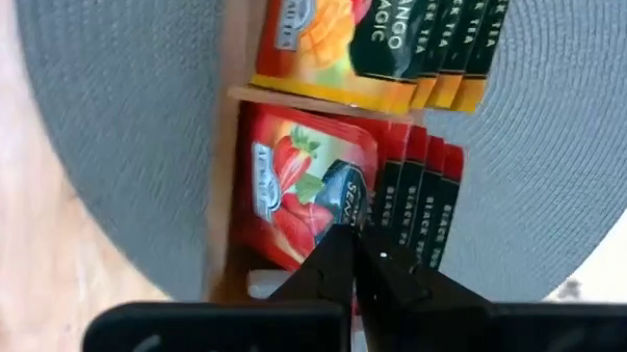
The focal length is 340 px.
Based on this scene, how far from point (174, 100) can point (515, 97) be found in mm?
183

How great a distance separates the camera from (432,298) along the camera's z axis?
60 millimetres

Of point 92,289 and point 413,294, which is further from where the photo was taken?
point 92,289

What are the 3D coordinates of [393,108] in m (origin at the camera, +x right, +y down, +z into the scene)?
(0.026, -0.022, 0.111)

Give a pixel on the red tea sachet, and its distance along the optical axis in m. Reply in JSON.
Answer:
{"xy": [308, 198], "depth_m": 0.116}

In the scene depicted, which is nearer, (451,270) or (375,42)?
(375,42)

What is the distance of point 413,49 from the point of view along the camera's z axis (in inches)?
4.21

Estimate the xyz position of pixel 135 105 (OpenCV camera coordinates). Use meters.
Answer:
(-0.079, -0.031, 0.152)

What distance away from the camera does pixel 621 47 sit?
19.9cm

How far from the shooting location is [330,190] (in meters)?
0.112

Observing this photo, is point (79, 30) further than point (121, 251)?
No

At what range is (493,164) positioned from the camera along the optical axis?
19.9 cm

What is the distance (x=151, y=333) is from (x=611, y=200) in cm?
29.1

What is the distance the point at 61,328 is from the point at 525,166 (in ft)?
0.882

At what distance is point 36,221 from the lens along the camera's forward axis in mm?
156

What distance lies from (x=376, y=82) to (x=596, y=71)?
17.7 centimetres

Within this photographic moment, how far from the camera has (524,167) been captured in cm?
20.5

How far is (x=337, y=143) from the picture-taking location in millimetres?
111
